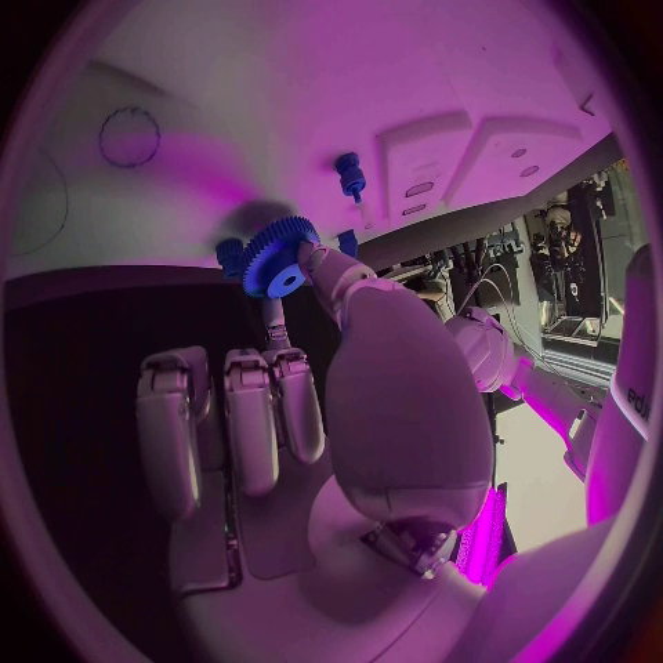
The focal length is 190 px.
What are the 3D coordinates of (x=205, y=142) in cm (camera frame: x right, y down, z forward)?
(-4.8, -6.1, 5.1)

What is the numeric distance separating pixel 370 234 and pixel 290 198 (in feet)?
0.452

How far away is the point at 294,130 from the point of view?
0.063 m

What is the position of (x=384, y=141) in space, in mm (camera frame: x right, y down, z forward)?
(31, -80, 76)

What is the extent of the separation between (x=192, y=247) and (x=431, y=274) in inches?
66.77

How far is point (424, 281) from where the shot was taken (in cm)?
158.6

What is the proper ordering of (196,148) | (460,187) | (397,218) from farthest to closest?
(397,218) > (460,187) > (196,148)

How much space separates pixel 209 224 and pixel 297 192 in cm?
6.1

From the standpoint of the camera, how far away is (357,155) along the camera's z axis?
88mm

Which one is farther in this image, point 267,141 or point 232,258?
point 232,258

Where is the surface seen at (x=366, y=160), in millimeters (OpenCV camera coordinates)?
(25, -82, 94)

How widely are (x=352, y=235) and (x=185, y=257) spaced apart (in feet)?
0.542

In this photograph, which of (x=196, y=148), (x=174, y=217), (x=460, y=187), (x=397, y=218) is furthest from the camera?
(x=397, y=218)

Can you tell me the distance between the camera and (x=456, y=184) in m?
0.119

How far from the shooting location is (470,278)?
0.605m

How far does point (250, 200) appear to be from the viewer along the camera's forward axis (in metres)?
0.100

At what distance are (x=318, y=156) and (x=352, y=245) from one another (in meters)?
0.117

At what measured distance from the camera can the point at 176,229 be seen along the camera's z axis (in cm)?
8.9

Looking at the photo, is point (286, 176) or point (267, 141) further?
point (286, 176)

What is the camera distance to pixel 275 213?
0.402ft

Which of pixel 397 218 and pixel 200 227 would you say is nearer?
pixel 200 227

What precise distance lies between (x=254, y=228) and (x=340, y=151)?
81 mm

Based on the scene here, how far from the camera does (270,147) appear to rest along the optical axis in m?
0.068
